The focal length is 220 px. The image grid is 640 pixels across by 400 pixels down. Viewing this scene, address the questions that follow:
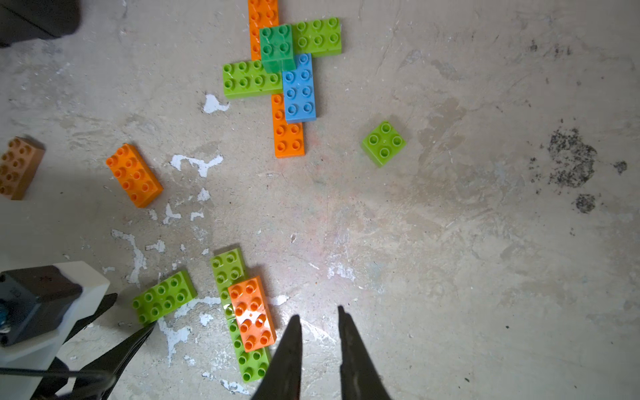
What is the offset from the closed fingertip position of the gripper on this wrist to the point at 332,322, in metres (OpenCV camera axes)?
(0.015, 0.072, 0.146)

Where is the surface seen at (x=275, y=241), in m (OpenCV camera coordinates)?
(-0.047, 0.044, 0.248)

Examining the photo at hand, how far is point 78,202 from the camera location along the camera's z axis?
0.265m

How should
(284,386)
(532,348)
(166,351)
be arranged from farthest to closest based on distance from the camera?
1. (166,351)
2. (532,348)
3. (284,386)

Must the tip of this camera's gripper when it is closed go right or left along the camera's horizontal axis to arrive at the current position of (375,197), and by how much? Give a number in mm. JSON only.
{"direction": "right", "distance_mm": 61}

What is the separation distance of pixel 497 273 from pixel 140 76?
1.470ft

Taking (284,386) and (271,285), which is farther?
(271,285)

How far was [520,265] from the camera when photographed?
23.0cm

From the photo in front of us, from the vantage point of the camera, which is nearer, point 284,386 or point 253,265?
point 284,386

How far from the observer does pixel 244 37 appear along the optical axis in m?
0.260

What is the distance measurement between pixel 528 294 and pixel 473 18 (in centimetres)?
27.8

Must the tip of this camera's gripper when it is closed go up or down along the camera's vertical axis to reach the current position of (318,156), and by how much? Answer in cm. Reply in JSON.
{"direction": "up", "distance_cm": 9.5}

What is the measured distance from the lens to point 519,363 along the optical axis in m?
0.227

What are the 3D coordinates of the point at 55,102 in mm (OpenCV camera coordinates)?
(-320, -109, 272)

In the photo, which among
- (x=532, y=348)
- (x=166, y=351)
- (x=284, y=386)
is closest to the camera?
(x=284, y=386)

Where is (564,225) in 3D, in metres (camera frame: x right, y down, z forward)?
(0.251, 0.025, 0.229)

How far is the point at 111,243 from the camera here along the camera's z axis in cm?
26.1

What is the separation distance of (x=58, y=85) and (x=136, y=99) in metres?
0.103

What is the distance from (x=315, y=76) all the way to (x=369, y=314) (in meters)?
0.249

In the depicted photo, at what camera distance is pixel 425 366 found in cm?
23.3

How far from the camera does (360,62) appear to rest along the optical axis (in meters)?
0.250

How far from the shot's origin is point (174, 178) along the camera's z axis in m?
0.258

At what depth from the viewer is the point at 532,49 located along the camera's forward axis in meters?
0.238

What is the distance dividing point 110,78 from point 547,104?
49.2 cm

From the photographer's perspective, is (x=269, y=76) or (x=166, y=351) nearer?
(x=269, y=76)

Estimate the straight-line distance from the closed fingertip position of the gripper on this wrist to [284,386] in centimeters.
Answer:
3.5

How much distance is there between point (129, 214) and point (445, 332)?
0.370m
